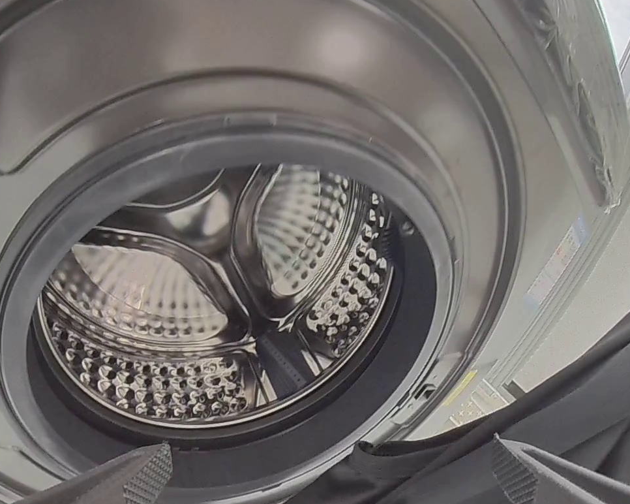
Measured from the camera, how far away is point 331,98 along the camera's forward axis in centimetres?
14.9

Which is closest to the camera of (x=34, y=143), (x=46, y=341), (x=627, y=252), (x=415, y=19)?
(x=34, y=143)

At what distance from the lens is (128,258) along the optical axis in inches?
16.62

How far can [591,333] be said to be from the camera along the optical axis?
169.2 cm

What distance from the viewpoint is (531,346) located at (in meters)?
1.937

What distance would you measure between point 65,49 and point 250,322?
1.588ft

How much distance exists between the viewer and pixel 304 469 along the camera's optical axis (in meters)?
0.288

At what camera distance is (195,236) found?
1.441 ft

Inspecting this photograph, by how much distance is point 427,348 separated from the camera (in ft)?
0.899

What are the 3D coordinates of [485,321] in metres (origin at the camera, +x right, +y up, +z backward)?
(0.163, -0.065, -0.298)

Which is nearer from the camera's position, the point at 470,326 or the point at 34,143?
the point at 34,143

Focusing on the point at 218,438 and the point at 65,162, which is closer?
the point at 65,162

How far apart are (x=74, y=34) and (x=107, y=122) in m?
0.035

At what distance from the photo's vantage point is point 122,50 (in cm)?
10.5

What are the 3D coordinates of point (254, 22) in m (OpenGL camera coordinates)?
(-0.024, 0.091, -0.119)

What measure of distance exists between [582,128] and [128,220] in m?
0.483

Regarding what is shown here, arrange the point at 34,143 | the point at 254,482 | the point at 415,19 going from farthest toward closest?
the point at 254,482 > the point at 415,19 > the point at 34,143

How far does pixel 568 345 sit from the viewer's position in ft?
5.884

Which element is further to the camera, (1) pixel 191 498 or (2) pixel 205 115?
(1) pixel 191 498

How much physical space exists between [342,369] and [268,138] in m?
0.275

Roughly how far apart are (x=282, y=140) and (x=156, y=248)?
351 mm

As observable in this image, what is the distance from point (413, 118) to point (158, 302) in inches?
16.71

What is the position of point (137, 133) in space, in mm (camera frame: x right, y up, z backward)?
(-68, 46, -119)
